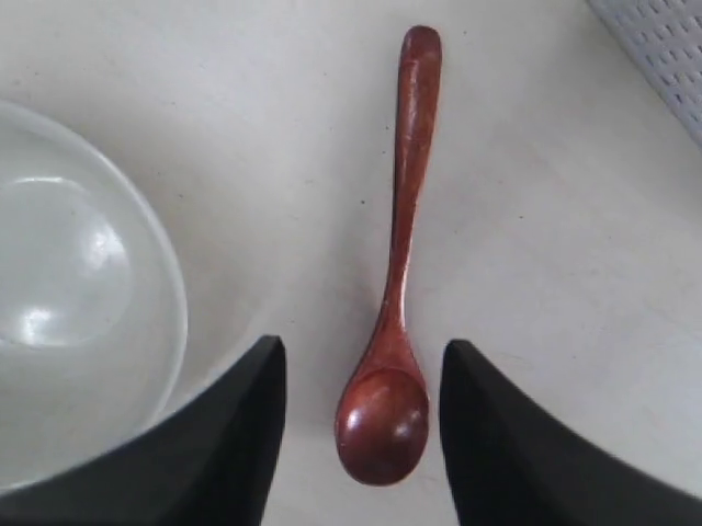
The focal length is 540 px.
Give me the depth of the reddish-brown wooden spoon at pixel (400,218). 21.4 centimeters
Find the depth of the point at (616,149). 21.7 centimeters
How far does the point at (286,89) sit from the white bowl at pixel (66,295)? 11.7 centimeters
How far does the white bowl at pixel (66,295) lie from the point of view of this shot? 21.2 centimeters
